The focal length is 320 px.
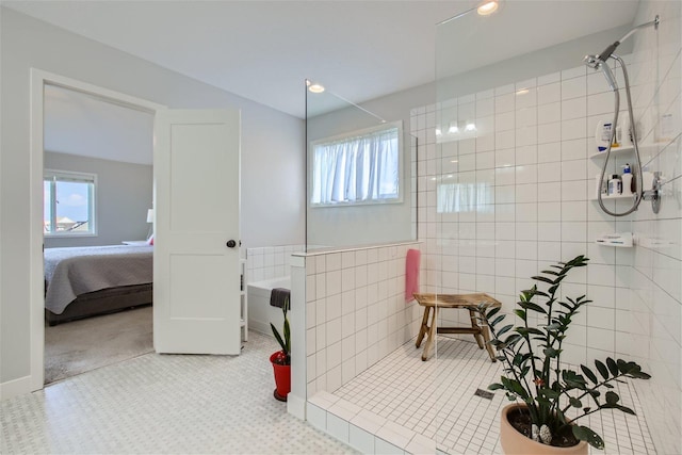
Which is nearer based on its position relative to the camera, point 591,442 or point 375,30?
point 591,442

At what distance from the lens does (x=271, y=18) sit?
6.61 feet

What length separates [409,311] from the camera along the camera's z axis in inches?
103

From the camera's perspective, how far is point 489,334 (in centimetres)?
231

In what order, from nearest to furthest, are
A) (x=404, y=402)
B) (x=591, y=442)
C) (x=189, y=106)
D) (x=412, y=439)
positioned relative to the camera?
(x=591, y=442) → (x=412, y=439) → (x=404, y=402) → (x=189, y=106)

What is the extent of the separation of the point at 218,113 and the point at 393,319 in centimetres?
211

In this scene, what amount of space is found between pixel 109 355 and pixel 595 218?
3.60 m

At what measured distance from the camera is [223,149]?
2.51m

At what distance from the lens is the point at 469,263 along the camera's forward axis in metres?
2.46

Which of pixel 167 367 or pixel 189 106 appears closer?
pixel 167 367

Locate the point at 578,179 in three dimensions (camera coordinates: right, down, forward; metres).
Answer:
(1.56, -0.31, 2.08)

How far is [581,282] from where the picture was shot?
2.08 metres

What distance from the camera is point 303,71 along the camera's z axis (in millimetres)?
2693

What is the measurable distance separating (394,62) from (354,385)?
2396 mm

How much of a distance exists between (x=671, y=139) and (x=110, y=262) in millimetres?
4511

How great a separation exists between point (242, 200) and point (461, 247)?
6.88ft

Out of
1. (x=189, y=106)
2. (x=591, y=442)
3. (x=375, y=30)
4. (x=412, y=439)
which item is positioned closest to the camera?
(x=591, y=442)

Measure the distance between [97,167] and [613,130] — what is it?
7.37 m

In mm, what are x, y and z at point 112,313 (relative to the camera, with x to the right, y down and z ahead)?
(-2589, 978, 3590)

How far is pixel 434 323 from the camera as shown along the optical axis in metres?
2.28

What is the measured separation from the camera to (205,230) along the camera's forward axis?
251 cm

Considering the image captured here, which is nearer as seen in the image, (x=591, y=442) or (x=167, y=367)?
(x=591, y=442)

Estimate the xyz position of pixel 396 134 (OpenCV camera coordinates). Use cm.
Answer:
(53, -87, 298)
